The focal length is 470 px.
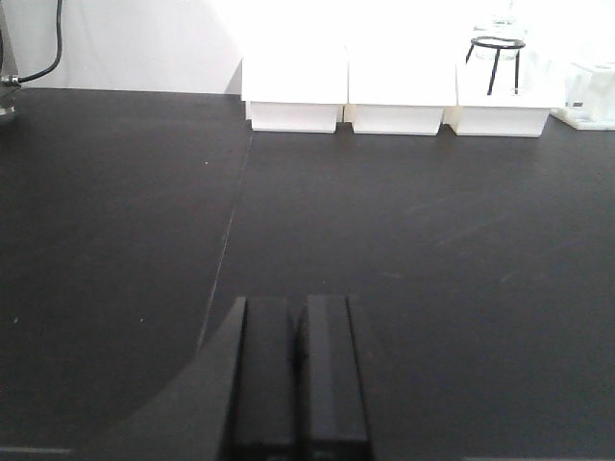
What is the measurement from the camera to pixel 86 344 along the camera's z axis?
1.066ft

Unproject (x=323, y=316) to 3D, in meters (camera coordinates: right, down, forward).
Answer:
(0.006, 0.023, 0.101)

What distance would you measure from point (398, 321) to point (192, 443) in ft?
1.007

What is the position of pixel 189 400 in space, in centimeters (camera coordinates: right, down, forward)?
(-1.7, 3.1, 7.6)

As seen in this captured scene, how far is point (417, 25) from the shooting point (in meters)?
0.839

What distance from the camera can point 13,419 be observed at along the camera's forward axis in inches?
10.72

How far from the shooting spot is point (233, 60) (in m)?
0.867

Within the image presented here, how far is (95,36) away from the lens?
0.848 metres

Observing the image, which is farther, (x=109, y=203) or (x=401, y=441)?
(x=109, y=203)

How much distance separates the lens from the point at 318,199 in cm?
52.5

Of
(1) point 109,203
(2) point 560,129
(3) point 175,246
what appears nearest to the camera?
(3) point 175,246

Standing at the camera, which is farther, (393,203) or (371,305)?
(393,203)

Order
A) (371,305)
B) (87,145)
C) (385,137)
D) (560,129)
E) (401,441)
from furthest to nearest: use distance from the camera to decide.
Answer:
1. (560,129)
2. (385,137)
3. (87,145)
4. (371,305)
5. (401,441)

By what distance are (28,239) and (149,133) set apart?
0.958 feet

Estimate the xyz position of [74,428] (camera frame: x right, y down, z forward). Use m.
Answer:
(-0.123, 0.124, 0.268)

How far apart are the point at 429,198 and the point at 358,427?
0.486 m

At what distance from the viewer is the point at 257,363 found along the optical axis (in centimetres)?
9.0

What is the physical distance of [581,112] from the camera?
0.795 m

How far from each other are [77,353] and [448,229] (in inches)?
13.64

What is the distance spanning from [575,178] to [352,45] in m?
0.352

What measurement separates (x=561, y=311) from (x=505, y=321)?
0.161 ft

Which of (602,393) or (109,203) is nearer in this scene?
(602,393)

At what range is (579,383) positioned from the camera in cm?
30.5
